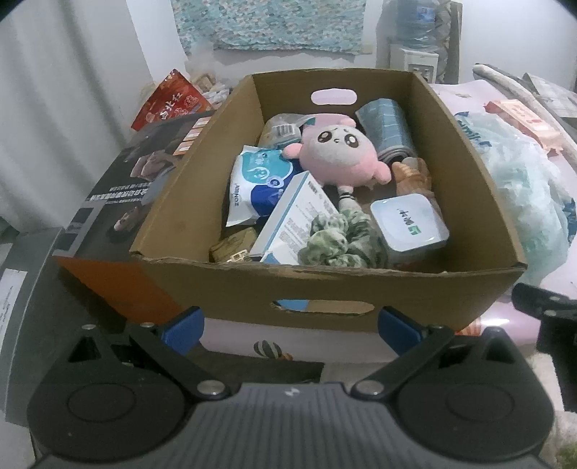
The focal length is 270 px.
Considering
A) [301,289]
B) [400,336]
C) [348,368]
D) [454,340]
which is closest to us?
[454,340]

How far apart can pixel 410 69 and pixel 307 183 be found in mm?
1730

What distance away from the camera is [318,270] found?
0.522 feet

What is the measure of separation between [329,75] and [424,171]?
23.5 centimetres

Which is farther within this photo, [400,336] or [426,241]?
[426,241]

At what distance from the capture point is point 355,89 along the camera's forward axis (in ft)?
1.306

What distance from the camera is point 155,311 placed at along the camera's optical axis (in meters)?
0.586

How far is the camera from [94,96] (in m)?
1.002

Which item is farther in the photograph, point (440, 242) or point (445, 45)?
point (445, 45)

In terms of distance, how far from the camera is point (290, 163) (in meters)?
0.343

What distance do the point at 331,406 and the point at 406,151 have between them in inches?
13.65

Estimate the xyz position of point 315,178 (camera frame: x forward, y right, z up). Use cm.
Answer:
(32.7, 2.8, 8.5)

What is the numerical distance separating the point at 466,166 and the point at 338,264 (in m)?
0.160

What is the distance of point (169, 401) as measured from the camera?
5.1 centimetres

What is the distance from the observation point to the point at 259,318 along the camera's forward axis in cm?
24.2

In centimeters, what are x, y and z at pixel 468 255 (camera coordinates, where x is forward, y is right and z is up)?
(20.7, 15.8, -0.8)

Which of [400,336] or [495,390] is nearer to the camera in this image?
[495,390]

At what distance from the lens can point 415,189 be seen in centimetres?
28.6

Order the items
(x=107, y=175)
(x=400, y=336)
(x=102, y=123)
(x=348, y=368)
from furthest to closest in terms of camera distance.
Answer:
1. (x=102, y=123)
2. (x=107, y=175)
3. (x=348, y=368)
4. (x=400, y=336)

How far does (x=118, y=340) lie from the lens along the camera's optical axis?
8.0cm

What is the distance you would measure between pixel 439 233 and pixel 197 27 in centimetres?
196.5

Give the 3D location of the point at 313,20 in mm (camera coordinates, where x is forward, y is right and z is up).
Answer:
(1309, 135, 1494)

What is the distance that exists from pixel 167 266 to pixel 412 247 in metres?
0.195
